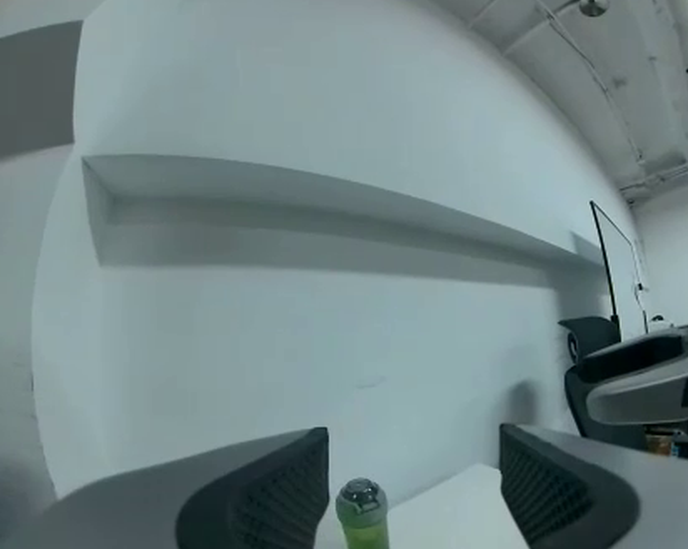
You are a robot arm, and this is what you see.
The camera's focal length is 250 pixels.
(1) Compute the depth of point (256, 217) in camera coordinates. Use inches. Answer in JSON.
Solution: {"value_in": 23.9}
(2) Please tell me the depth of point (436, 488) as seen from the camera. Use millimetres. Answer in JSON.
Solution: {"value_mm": 465}
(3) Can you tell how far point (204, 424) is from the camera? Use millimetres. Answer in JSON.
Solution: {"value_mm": 454}
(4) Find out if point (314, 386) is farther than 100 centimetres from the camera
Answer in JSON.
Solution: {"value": false}
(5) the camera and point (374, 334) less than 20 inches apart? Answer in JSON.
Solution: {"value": false}
